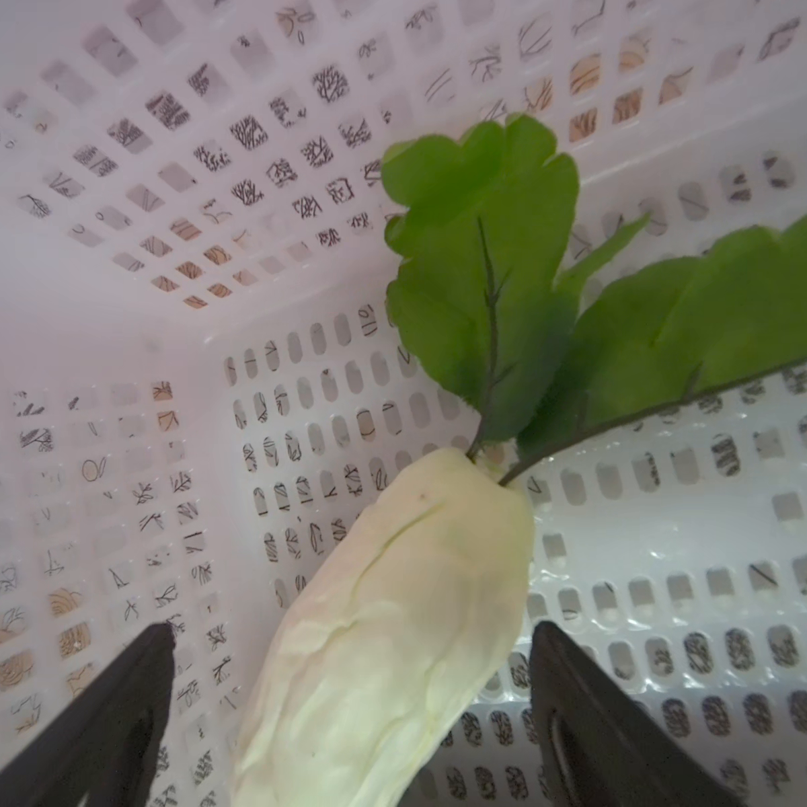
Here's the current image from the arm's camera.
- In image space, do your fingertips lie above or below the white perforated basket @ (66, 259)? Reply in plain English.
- In the 2D image, the fingertips are below the white perforated basket @ (66, 259).
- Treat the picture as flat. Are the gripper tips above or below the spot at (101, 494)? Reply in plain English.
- In the picture, the gripper tips are below the spot at (101, 494).
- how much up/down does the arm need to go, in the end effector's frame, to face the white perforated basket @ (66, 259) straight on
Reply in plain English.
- In the end effector frame, the vertical misalignment between the approach axis and the white perforated basket is 2.4 inches up.
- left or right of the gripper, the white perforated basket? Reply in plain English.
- To line up with the white perforated basket, the gripper must shift left.
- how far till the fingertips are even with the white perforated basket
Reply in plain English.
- The forward distance from the fingertips along the tool axis to the white perforated basket is 2.6 inches.
